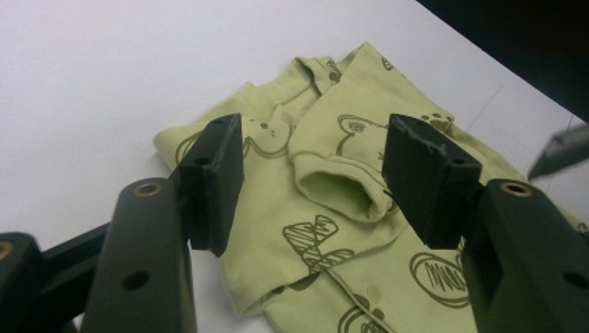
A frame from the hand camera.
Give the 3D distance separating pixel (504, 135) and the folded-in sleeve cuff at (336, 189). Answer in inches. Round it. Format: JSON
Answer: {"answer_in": 10}
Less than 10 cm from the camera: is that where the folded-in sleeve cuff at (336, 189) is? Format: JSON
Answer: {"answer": false}
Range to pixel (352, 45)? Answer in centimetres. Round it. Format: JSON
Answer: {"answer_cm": 32}
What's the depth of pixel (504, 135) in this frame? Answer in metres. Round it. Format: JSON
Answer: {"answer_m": 0.32}
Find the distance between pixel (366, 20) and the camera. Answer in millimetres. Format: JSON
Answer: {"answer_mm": 368}
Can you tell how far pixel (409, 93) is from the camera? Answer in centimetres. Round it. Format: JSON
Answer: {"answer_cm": 26}
